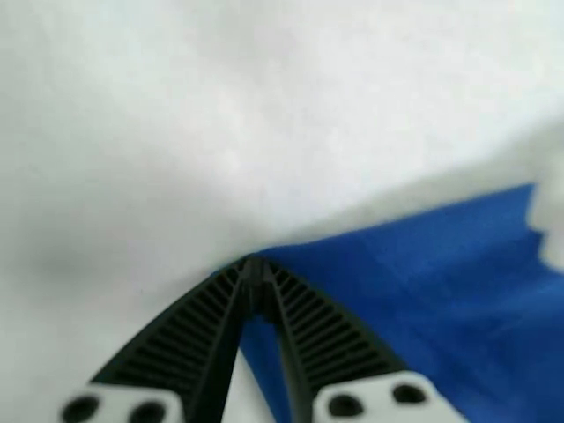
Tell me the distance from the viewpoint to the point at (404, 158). I'd say 11.6 cm.
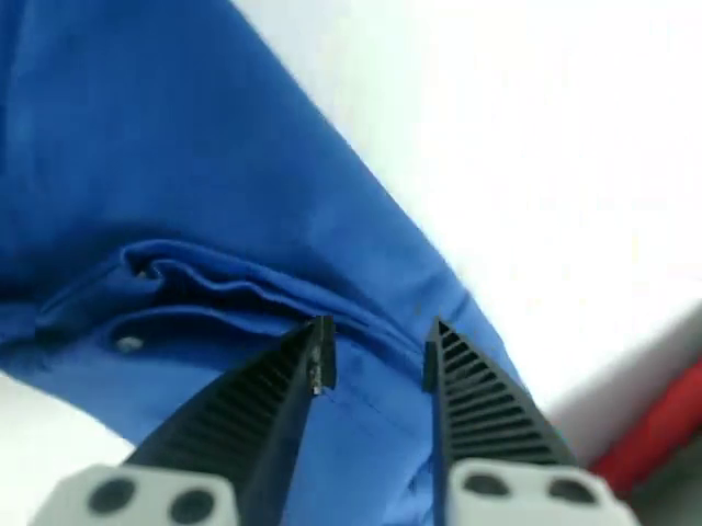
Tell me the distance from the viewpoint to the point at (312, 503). I'd say 17.5 cm.
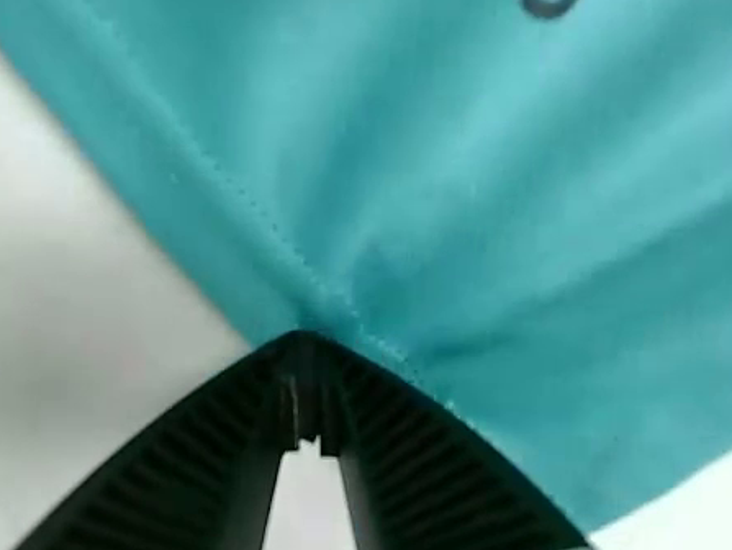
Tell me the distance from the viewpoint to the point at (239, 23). I'd say 10.4 cm.
